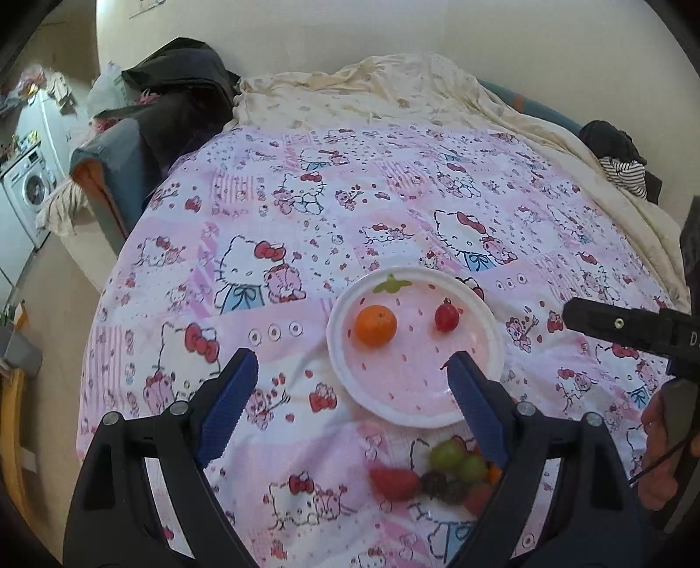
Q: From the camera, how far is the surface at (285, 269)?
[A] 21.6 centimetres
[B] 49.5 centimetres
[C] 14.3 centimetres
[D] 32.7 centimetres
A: D
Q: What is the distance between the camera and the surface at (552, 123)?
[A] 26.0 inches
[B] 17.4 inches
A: A
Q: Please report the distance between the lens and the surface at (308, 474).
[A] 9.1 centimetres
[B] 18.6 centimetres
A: B
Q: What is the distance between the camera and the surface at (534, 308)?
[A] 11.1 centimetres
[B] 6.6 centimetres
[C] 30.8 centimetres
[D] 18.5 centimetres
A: C
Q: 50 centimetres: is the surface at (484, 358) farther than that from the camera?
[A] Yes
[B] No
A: B
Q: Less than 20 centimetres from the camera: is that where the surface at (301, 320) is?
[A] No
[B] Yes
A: A
